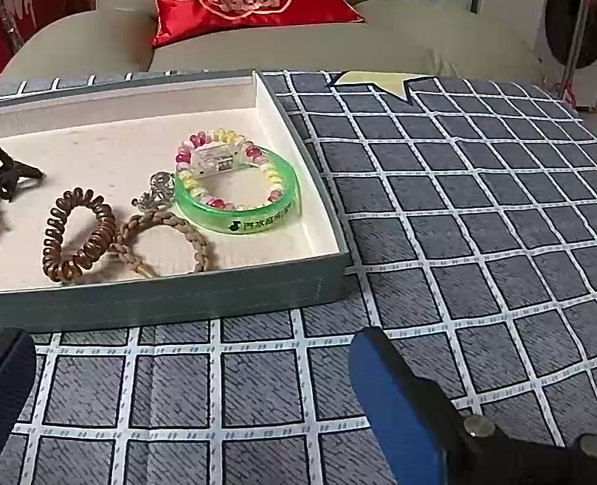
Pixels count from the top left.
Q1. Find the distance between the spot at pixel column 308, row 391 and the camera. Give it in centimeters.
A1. about 19.2 cm

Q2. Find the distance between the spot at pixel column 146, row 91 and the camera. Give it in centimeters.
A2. about 32.9 cm

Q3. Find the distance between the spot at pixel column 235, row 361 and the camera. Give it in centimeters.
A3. about 19.9 cm

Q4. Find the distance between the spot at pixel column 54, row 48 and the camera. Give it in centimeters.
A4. about 61.4 cm

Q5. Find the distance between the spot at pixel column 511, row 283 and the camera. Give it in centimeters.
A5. about 24.8 cm

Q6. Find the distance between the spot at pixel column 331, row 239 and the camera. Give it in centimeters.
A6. about 22.7 cm

